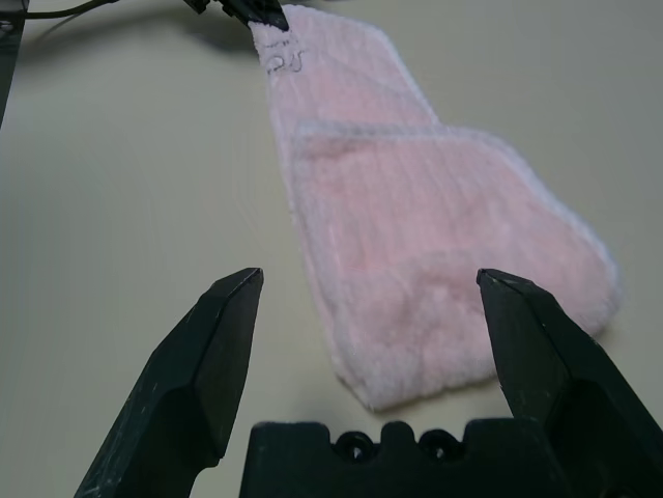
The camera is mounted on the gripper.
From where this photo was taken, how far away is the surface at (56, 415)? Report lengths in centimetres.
16.2 cm.
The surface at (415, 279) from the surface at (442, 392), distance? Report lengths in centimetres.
5.0 cm.
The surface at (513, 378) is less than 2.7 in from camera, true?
No.
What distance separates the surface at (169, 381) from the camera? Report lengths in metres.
0.076 m.
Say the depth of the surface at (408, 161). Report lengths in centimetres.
23.4 cm.
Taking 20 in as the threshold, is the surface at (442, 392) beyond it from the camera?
No.
